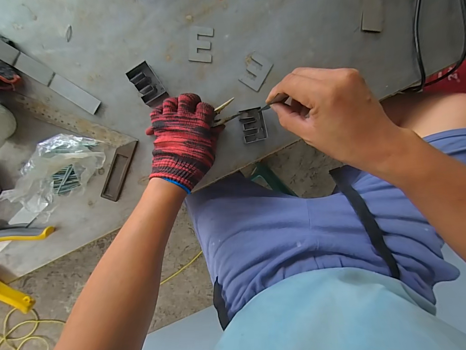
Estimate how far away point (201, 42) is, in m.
0.383
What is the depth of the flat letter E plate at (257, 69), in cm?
39.8
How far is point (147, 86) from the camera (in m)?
0.361
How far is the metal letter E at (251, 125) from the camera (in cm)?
41.1
